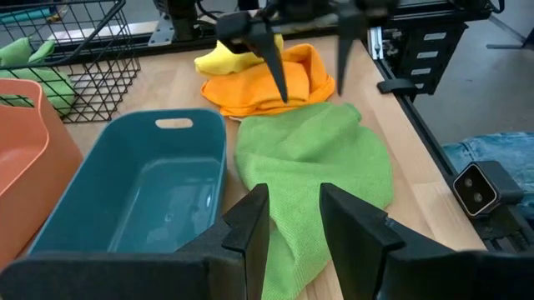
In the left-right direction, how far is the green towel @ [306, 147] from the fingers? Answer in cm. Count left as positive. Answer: -3
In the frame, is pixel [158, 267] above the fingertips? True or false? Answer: false
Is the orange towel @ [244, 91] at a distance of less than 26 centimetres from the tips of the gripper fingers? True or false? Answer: false
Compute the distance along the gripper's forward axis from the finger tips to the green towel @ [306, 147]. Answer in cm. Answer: 21
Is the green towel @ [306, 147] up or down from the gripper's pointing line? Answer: down
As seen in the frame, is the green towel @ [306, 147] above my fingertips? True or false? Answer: true
